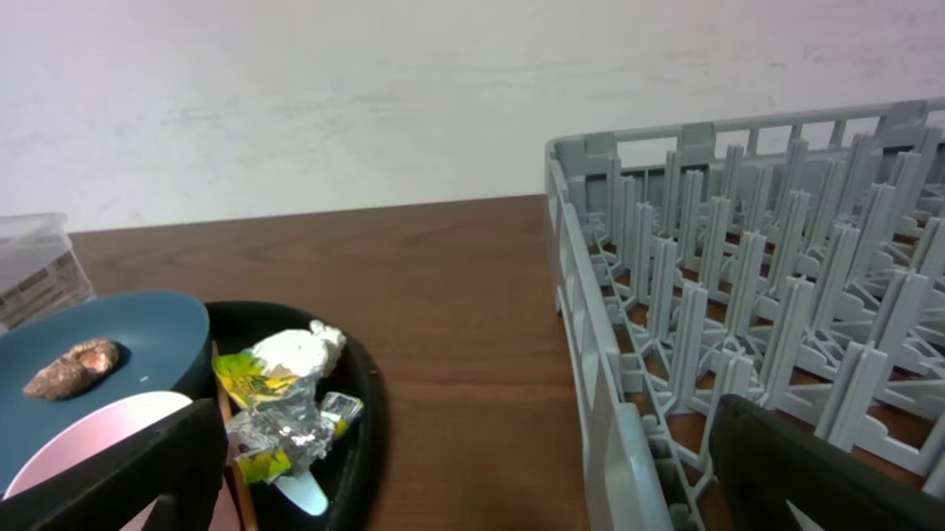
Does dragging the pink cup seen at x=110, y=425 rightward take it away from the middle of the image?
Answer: no
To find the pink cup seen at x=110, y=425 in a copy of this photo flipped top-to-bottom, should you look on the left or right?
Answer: left
